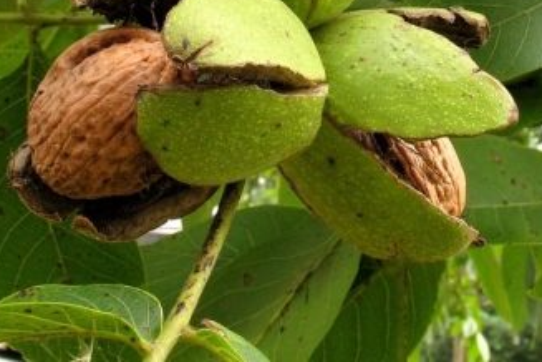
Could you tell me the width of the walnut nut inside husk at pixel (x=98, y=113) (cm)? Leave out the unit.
3.2
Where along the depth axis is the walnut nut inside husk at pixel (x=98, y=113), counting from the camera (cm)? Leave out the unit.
38.3
